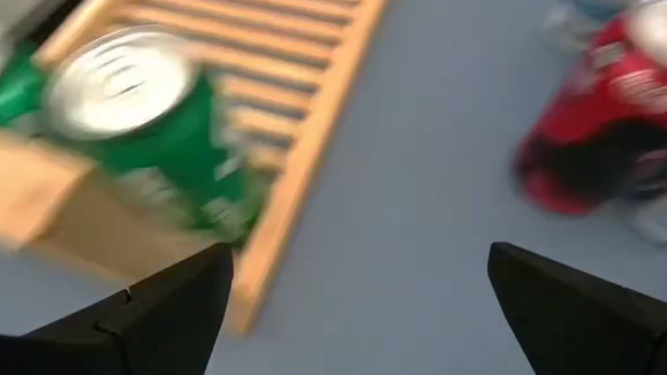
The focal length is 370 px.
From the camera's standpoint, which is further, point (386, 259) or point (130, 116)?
point (386, 259)

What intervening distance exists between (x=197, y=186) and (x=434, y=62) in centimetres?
22.9

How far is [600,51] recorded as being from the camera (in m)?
0.17

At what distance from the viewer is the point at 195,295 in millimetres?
82

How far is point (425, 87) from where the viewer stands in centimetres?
29.9

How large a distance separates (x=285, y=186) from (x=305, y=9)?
0.607ft

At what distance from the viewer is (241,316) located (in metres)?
0.22

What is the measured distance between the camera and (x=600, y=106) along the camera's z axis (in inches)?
6.93

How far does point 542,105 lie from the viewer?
11.36 inches

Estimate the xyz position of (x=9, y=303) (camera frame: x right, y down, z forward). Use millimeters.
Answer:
(-207, 74, 231)

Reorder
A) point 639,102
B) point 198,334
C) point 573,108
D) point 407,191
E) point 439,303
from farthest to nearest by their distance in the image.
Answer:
point 407,191
point 439,303
point 573,108
point 639,102
point 198,334

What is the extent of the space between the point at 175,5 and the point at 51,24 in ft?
0.36

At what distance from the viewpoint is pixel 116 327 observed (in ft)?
0.19

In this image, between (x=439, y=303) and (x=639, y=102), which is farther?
(x=439, y=303)

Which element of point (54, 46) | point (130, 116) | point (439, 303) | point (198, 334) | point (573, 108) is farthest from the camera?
point (54, 46)

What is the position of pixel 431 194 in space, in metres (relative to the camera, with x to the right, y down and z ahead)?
(0.067, 0.005, 0.257)

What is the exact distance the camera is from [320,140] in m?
0.27

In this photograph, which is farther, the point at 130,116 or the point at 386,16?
the point at 386,16

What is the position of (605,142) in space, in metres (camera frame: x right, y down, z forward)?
(0.135, -0.023, 0.186)

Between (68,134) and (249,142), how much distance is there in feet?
0.47

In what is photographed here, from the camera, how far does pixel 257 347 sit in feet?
0.71

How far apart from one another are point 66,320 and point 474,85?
11.95 inches

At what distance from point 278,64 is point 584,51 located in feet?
0.83
